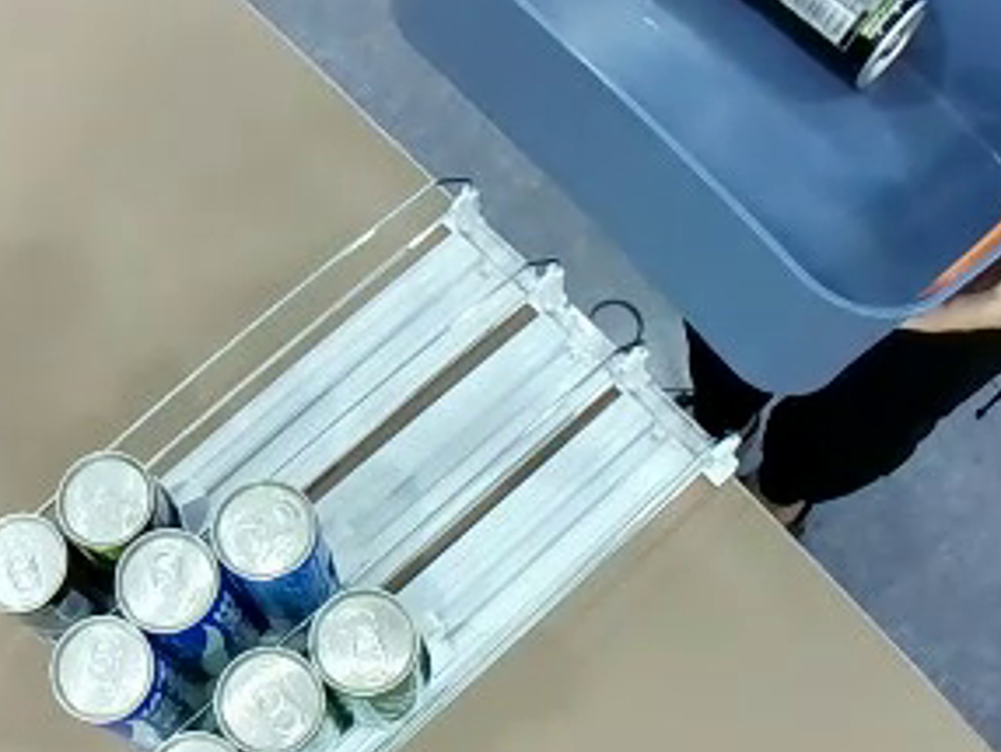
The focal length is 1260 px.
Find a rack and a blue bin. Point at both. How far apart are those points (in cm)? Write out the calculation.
Rack: pixel (477, 438), depth ≈ 75.9 cm
Blue bin: pixel (873, 218), depth ≈ 52.3 cm
Gap in the image plane ≈ 19.1 cm
Depth gap = 75.9 − 52.3 = 23.6 cm
Total distance = √(gap in the image plane² + depth gap²) = √(19.1² + 23.6²) = 30.4 cm
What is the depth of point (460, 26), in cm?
49.1
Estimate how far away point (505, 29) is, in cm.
46.3
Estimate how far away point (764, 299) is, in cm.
45.0
